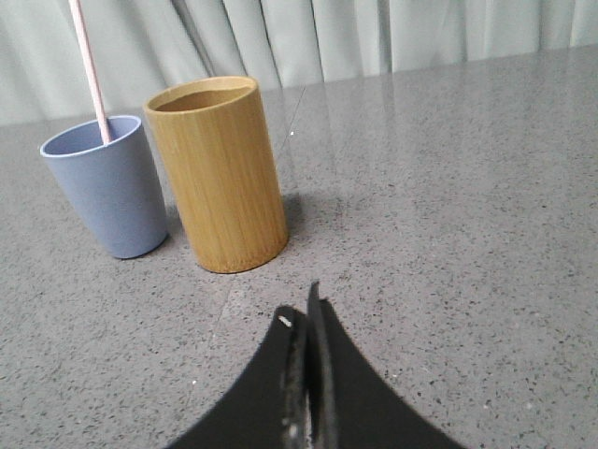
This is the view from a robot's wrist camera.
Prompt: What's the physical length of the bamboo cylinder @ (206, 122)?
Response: Roughly 15.1 centimetres at its longest.

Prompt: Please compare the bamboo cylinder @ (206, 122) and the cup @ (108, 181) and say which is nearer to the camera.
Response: The bamboo cylinder, it seems.

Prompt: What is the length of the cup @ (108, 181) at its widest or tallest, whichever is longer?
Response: around 12.2 centimetres

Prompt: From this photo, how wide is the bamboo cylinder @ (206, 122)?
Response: Maybe 7.6 centimetres.

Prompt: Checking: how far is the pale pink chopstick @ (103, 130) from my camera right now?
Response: Somewhere near 39.1 centimetres.

